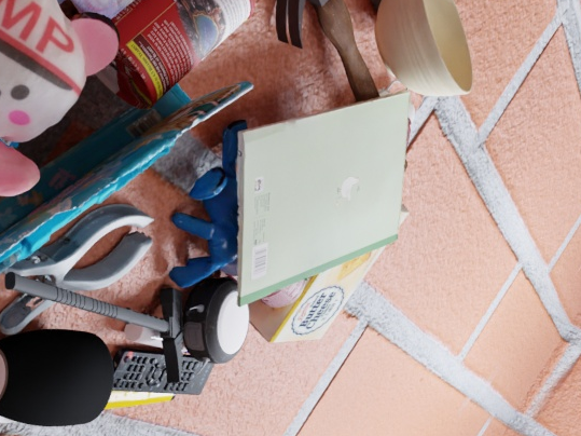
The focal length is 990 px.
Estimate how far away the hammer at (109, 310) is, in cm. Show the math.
Edge pixels: (6, 274), (179, 372)
Physical span parallel to the image plane ≈ 17.5 cm
Span in the image = sqrt((179 - 6)^2 + (372 - 274)^2) = 199 px
Distance = focal length * physical span / span in the image = 990 * 17.5 / 199 = 87.1 cm
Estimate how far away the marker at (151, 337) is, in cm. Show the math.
Edge pixels: (123, 331), (185, 346)
Physical span parallel to the image plane ≈ 6.8 cm
Span in the image = sqrt((185 - 123)^2 + (346 - 331)^2) = 64 px
Distance = focal length * physical span / span in the image = 990 * 6.8 / 64 = 105.2 cm
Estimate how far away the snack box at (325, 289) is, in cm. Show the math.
Edge pixels: (249, 306), (383, 251)
Physical span parallel to the image plane ≈ 17.1 cm
Span in the image = sqrt((383 - 249)^2 + (306 - 251)^2) = 145 px
Distance = focal length * physical span / span in the image = 990 * 17.1 / 145 = 116.8 cm
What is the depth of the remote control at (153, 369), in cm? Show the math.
Edge pixels: (114, 368), (209, 374)
Physical span parallel to the image plane ≈ 10.2 cm
Span in the image = sqrt((209 - 114)^2 + (374 - 368)^2) = 95 px
Distance = focal length * physical span / span in the image = 990 * 10.2 / 95 = 106.3 cm
